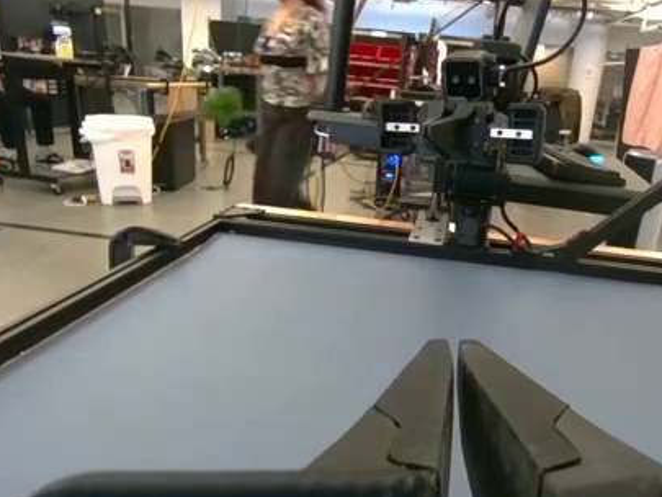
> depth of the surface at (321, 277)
66.6cm.
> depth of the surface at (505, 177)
66.1cm.
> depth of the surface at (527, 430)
6.4cm.
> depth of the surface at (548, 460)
5.6cm.
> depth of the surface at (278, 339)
50.6cm.
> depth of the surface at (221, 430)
37.8cm.
